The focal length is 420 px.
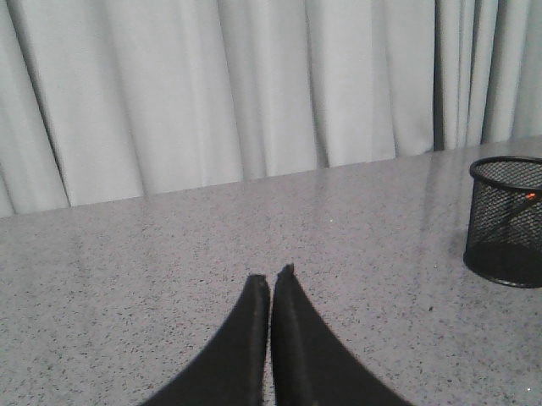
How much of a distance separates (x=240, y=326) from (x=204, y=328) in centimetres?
28.4

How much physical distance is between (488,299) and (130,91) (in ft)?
1.663

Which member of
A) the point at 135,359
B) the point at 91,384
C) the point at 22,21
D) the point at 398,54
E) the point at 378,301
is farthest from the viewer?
the point at 398,54

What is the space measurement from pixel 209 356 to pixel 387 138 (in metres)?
0.709

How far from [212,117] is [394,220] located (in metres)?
0.299

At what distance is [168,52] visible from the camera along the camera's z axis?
1.904 feet

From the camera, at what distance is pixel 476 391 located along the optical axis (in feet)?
0.912

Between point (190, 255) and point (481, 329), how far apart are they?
0.951 ft

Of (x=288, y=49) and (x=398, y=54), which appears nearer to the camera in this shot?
(x=288, y=49)

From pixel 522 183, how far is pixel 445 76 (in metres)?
0.392

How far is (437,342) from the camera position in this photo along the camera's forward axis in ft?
1.053

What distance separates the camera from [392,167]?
2.301ft

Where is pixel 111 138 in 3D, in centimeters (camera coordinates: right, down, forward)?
(-22.6, -6.8, 59.1)

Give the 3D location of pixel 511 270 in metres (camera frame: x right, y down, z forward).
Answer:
(0.215, 0.075, 0.378)

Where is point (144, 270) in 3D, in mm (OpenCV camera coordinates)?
(-134, 88, 441)

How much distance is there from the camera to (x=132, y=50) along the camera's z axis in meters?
0.578

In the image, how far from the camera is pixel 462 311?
13.93 inches

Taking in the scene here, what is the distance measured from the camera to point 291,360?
2.94 inches

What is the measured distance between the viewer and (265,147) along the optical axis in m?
0.681

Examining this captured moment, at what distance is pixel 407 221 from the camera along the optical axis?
0.515 meters

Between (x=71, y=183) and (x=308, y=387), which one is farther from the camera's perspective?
(x=71, y=183)

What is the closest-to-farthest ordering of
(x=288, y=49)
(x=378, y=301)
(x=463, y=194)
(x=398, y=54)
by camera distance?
(x=378, y=301) < (x=463, y=194) < (x=288, y=49) < (x=398, y=54)

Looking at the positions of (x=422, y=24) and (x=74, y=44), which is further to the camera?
(x=422, y=24)
